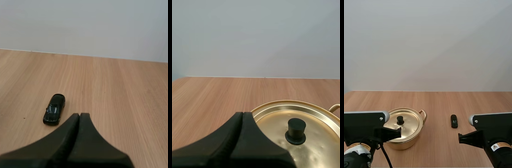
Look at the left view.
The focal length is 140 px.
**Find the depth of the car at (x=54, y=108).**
I'd say 26.0 cm.

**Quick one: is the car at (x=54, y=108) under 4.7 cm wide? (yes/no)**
Yes.

